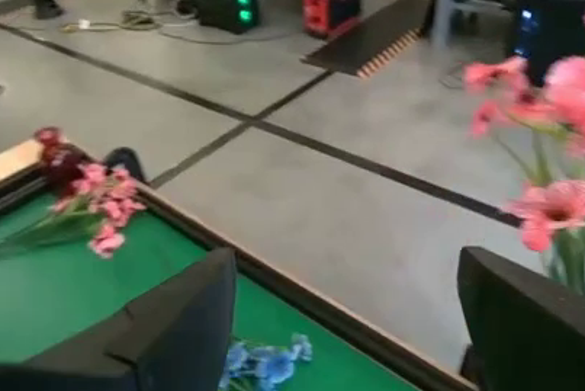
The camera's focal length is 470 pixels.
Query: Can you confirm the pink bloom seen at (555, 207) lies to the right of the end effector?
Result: yep
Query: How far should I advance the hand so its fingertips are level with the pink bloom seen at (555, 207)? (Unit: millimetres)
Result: about 83 mm
